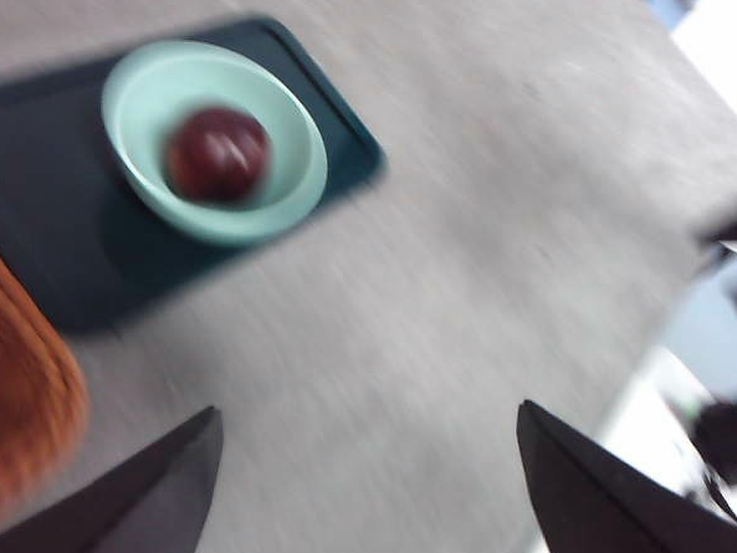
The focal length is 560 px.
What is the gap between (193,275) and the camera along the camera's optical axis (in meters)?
0.350

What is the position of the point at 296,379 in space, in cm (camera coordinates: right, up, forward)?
(-4.5, -6.5, 35.2)

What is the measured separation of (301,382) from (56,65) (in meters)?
0.260

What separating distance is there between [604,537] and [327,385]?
28.3 centimetres

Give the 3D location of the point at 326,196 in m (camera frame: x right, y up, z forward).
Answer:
(-0.031, 0.059, 0.417)

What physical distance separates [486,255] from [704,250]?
0.298 m

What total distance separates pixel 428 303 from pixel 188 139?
7.89 inches

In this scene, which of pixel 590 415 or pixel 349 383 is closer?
pixel 349 383

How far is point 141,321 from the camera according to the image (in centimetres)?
32.7

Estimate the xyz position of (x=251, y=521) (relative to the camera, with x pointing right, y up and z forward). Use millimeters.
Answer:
(-64, -134, 308)

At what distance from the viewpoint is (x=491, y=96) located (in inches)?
22.09

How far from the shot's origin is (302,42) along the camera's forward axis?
47.9 centimetres

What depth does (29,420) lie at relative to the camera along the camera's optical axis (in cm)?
24.2

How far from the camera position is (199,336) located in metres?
0.338

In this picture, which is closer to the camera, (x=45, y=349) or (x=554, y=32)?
(x=45, y=349)

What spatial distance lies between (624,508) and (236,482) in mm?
270

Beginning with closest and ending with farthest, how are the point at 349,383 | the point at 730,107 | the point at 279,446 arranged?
the point at 279,446 → the point at 349,383 → the point at 730,107

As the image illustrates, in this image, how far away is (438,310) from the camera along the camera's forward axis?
1.386 feet

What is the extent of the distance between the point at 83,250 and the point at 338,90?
24.6cm

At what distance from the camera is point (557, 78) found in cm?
62.6

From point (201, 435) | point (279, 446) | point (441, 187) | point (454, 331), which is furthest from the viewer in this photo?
point (441, 187)

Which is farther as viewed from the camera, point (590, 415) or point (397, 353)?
point (590, 415)

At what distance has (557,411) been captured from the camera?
0.430m
